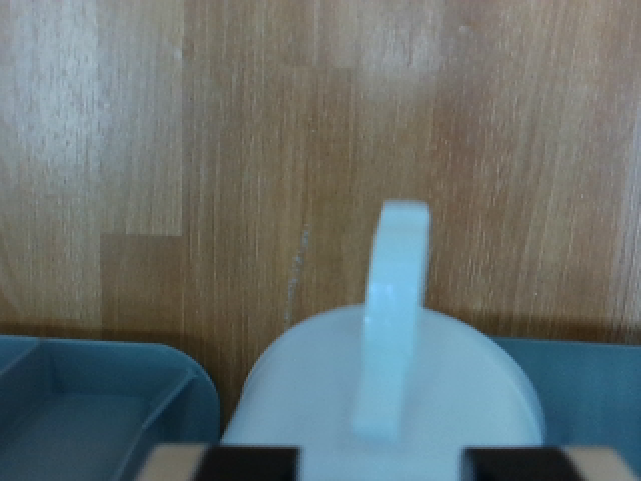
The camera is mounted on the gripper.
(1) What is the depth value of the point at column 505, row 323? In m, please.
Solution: 0.215 m
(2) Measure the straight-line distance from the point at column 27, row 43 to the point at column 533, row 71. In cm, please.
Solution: 16.2 cm
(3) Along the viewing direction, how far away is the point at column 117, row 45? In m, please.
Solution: 0.196 m
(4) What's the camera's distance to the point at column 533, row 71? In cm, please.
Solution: 19.8 cm
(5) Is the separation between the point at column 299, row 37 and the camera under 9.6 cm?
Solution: no
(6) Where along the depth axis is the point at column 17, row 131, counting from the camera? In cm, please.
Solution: 20.1 cm
